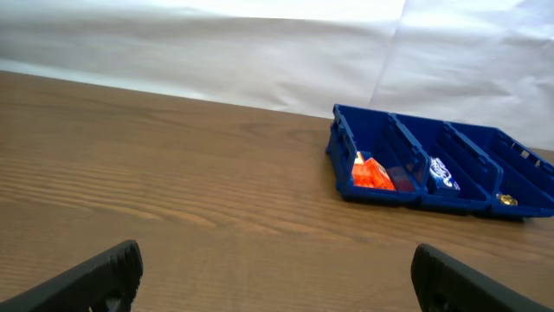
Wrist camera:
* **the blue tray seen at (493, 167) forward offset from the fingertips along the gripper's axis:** 27 cm.
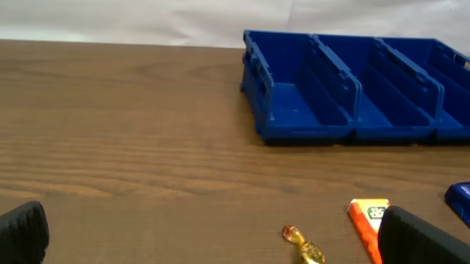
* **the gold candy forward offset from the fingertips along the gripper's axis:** 12 cm.
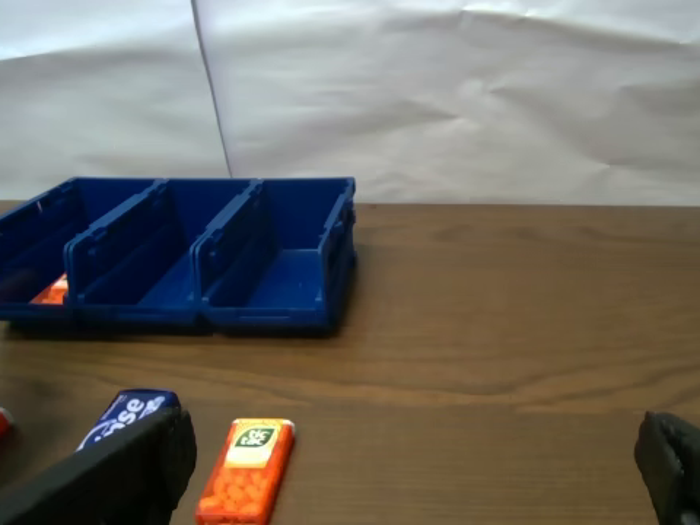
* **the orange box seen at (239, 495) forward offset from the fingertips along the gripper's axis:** 9 cm.
